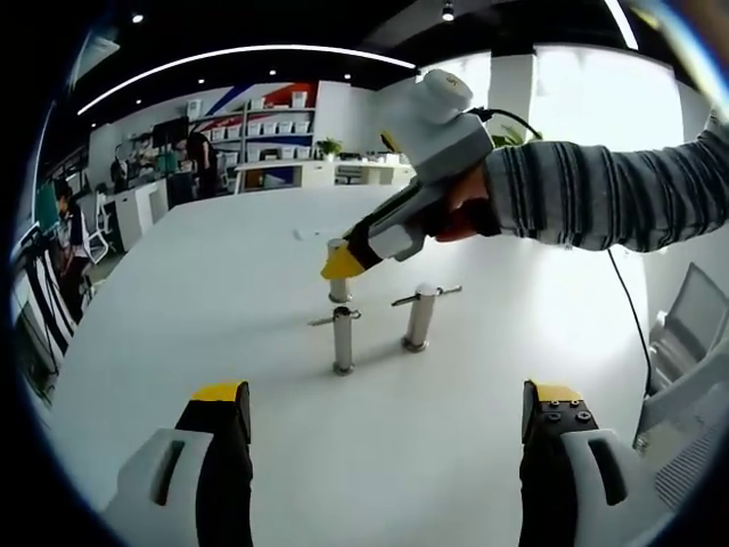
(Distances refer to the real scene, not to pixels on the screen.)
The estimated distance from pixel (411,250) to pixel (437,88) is 13.5 cm.
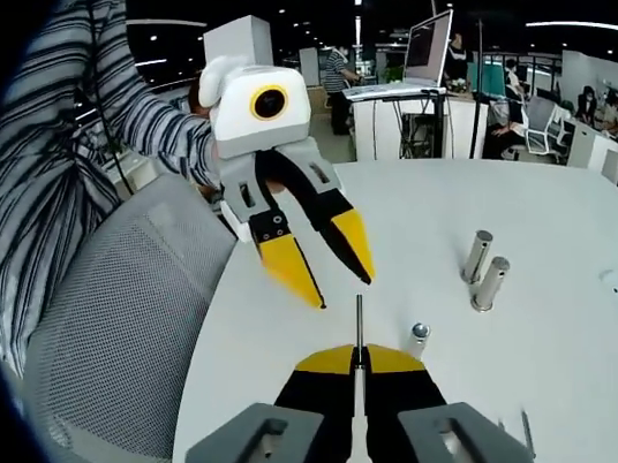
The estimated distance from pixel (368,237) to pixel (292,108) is 22.1 cm.
